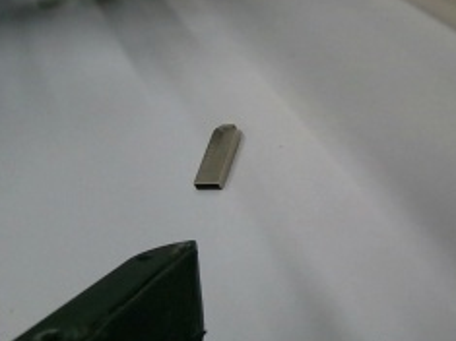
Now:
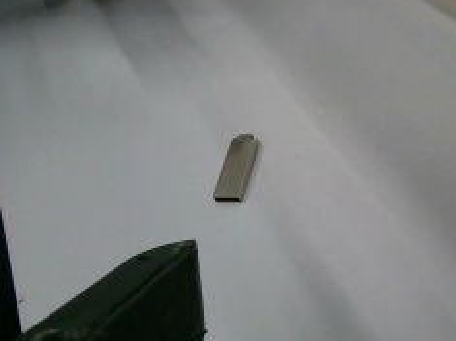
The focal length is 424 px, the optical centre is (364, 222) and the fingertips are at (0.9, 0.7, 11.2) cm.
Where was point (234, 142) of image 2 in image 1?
[216, 132]
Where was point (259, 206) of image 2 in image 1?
[240, 194]
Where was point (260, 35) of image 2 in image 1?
[248, 34]
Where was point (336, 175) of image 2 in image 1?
[318, 164]
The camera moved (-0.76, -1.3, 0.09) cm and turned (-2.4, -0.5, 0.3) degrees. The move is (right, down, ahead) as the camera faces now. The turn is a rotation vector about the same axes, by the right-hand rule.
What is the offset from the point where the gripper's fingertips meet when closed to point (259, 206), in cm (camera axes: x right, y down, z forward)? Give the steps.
Match in image 1: (240, 194)
Lens distortion: small
With the camera's turn undone = (240, 194) rotated by (2.4, 0.5, -0.3) degrees = (243, 177)
Disparity in y = 177 - 206 = -29 px
Pixels from centre = 177 - 222 = -45 px
Depth = (focal length × move down - pixels from centre × move ahead) / disparity = (424 × (-1.3) - (-45) × 0.09) / (-29) = (-551.2 - (-4.05)) / (-29) = -547.15 / (-29) = 18.9 cm
Right of the camera = (x - centre x) × depth / focal length = (259 - 364) × 18.9 / 424 = -4.7 cm
Down from the camera = (y - centre y) × depth / focal length = (206 - 222) × 18.9 / 424 = -0.7 cm
From the fingertips = (right, down, depth) - fingertips = (-4.7, -0.7, 18.9) - (0.9, 0.7, 11.2) = (-5.6, -1.4, 7.7) cm
Between the fingers? no
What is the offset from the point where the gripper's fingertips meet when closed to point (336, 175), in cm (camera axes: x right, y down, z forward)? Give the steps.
Match in image 1: (318, 164)
Lens distortion: small
With the camera's turn undone = (318, 164) rotated by (2.4, 0.5, -0.3) degrees = (321, 146)
Disparity in y = 146 - 175 = -29 px
Pixels from centre = 146 - 222 = -76 px
Depth = (focal length × move down - pixels from centre × move ahead) / disparity = (424 × (-1.3) - (-76) × 0.09) / (-29) = (-551.2 - (-6.84)) / (-29) = -544.36 / (-29) = 18.8 cm
Right of the camera = (x - centre x) × depth / focal length = (336 - 364) × 18.8 / 424 = -1.2 cm
Down from the camera = (y - centre y) × depth / focal length = (175 - 222) × 18.8 / 424 = -2.1 cm
From the fingertips = (right, down, depth) - fingertips = (-1.2, -2.1, 18.8) - (0.9, 0.7, 11.2) = (-2.1, -2.8, 7.6) cm
Between the fingers? no
